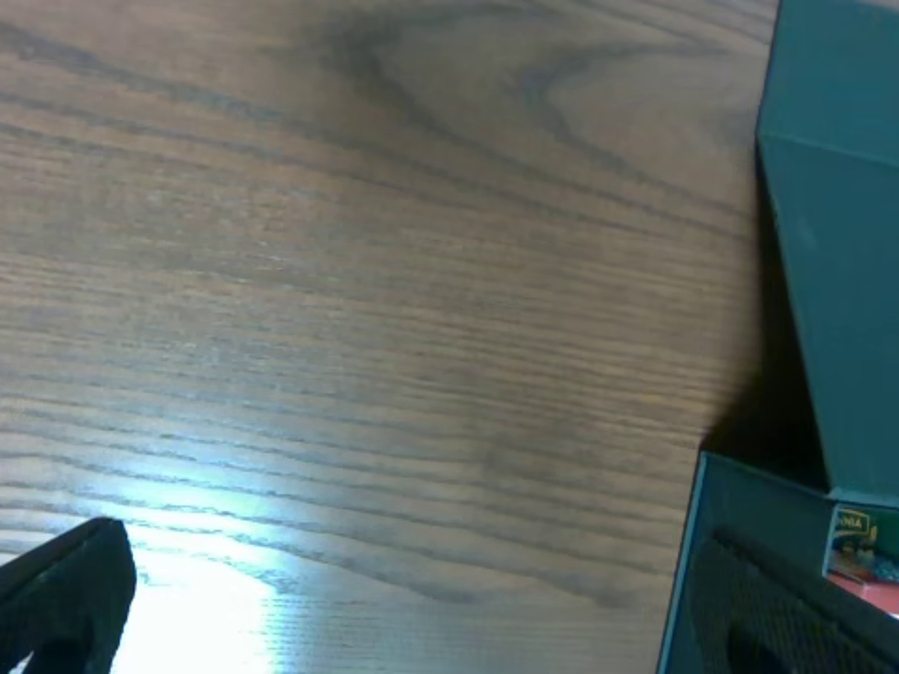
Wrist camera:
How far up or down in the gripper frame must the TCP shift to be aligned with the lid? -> up by 3.0 cm
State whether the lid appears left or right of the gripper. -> right
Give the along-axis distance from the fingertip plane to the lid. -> 26.3 cm
